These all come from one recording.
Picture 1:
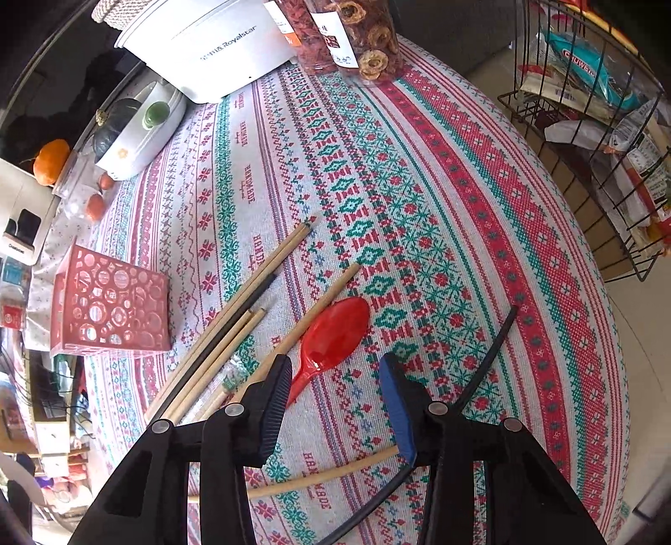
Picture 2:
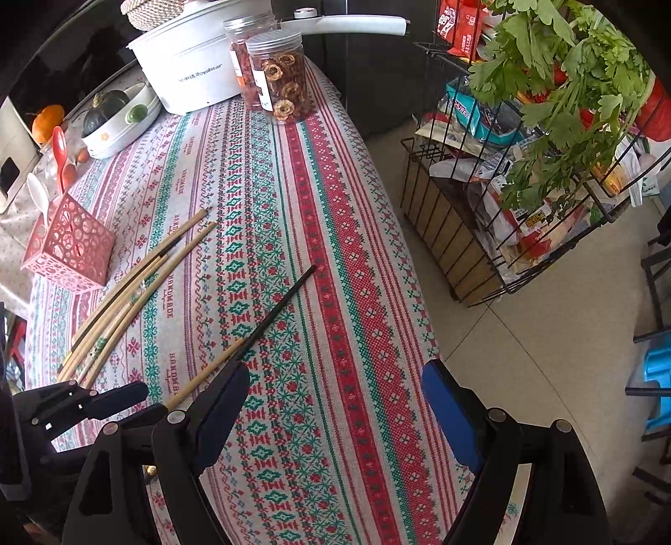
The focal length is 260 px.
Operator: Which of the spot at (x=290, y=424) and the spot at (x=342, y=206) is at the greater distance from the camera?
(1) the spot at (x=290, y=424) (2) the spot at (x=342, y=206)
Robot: 2
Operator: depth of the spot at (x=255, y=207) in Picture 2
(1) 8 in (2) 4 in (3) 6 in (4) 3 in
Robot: 1
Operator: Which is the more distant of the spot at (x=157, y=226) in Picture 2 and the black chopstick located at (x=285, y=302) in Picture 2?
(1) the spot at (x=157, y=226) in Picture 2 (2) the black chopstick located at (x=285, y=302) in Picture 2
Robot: 1
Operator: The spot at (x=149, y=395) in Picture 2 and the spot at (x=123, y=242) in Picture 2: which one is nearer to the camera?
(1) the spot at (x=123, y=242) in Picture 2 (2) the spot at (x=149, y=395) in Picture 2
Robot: 2
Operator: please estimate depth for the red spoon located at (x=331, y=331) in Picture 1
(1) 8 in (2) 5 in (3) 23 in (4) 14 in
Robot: 2
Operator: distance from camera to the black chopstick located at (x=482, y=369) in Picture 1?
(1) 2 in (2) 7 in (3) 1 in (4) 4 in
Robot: 4
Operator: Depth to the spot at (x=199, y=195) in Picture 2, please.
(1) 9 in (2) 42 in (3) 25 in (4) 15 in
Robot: 1
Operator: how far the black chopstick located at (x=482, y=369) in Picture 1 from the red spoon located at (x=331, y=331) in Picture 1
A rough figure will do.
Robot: 3 in.
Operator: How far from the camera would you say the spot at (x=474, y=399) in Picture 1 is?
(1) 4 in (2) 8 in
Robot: 1
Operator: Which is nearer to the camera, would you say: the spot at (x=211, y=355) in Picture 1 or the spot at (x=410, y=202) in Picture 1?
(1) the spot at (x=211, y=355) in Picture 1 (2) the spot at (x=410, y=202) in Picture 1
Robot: 2
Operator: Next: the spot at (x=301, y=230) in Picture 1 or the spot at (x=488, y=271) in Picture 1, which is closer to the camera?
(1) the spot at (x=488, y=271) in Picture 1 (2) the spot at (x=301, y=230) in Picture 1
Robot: 1
